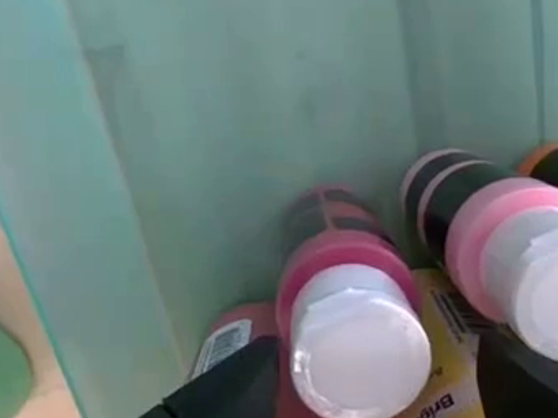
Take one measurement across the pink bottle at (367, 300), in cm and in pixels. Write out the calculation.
Physical size ≈ 3.2 cm
Edge pixels: (278, 323), (416, 288)
Apparent size = √((416 - 278)² + (323 - 288)²) = 142 px
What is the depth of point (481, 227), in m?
0.119
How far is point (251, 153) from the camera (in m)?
0.183
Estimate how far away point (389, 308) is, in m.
0.098
